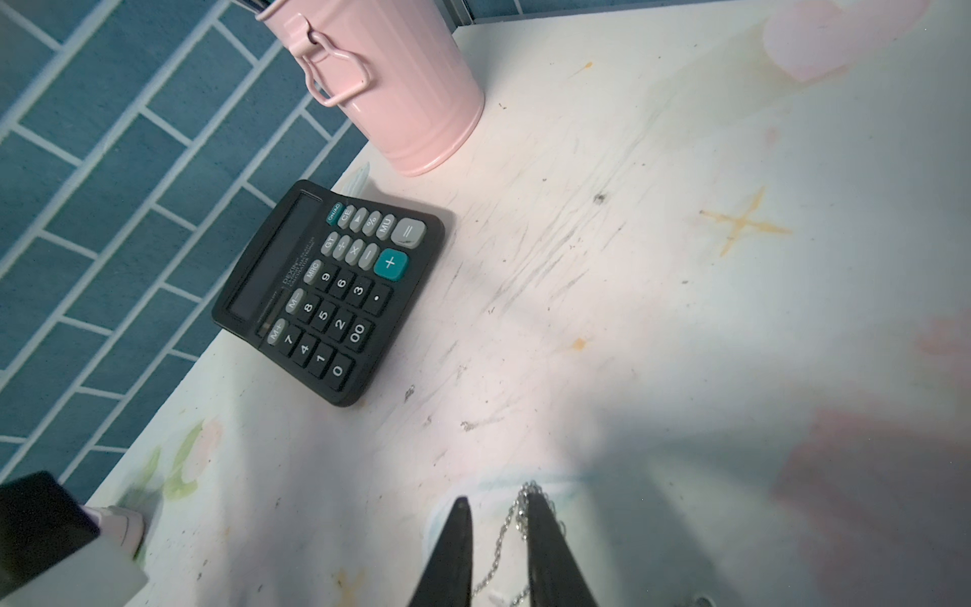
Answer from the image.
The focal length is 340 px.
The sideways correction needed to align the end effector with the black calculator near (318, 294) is 11.2 cm to the left.
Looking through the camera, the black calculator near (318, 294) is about 22.0 cm away.
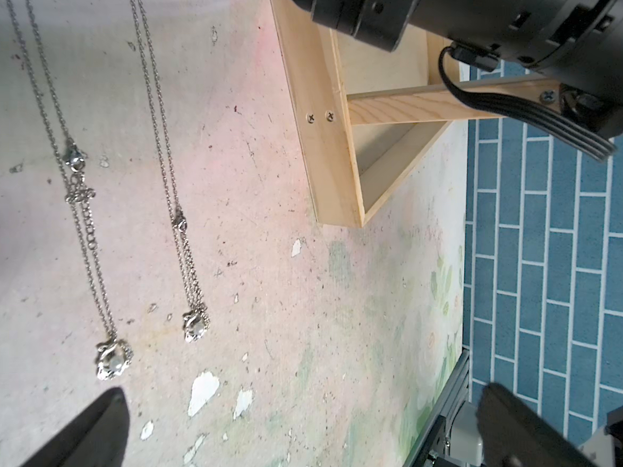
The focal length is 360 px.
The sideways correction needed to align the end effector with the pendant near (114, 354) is 8.0 cm to the left.
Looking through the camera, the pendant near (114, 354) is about 15.1 cm away.
